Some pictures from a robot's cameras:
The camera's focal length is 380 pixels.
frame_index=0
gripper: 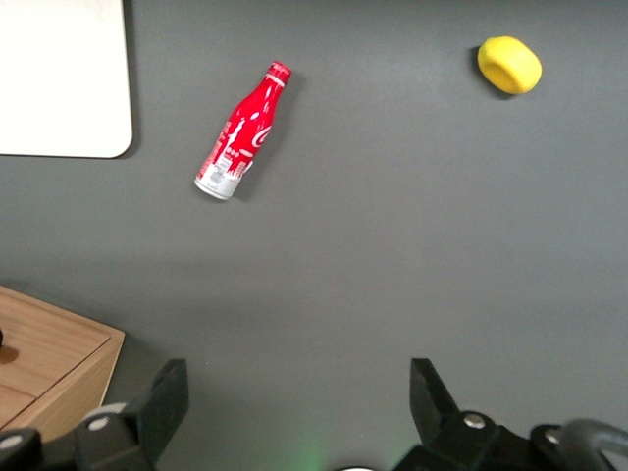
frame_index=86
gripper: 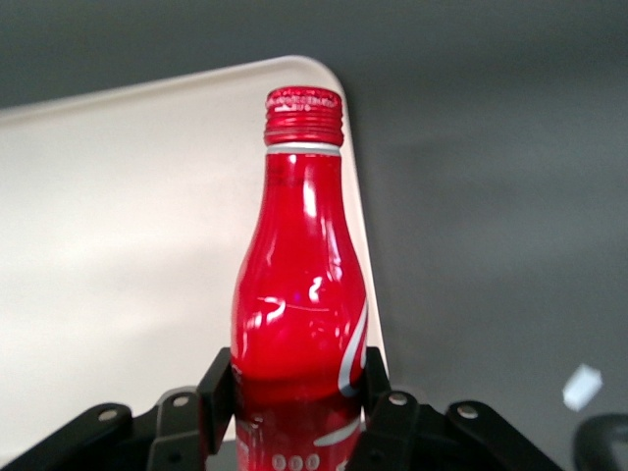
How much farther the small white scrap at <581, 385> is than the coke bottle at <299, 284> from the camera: seventeen centimetres.
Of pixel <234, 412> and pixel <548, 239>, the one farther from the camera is pixel <548, 239>.
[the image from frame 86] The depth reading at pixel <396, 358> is twenty-nine centimetres.
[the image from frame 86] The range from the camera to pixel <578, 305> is twenty-eight centimetres.
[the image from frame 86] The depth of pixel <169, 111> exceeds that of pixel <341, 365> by fourteen centimetres.
